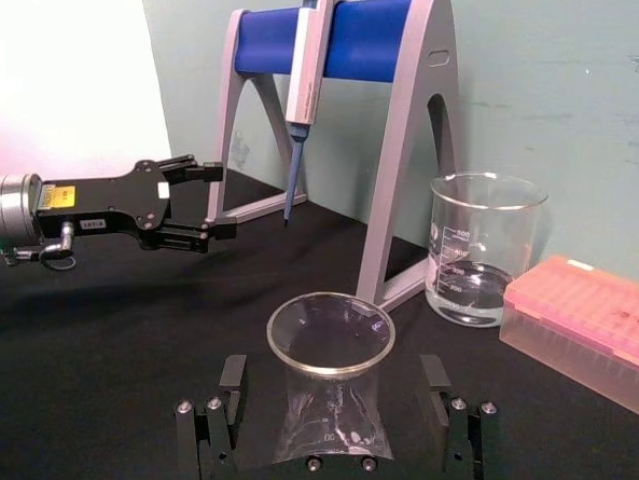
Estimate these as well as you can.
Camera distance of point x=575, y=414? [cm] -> Roughly 29.3 cm.
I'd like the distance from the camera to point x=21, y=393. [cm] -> About 32.0 cm.
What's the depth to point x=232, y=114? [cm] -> 53.6 cm from the camera.
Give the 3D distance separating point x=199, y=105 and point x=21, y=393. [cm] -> I get 65.4 cm.
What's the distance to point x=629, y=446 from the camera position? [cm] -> Close to 27.1 cm.
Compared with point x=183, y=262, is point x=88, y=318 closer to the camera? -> Yep
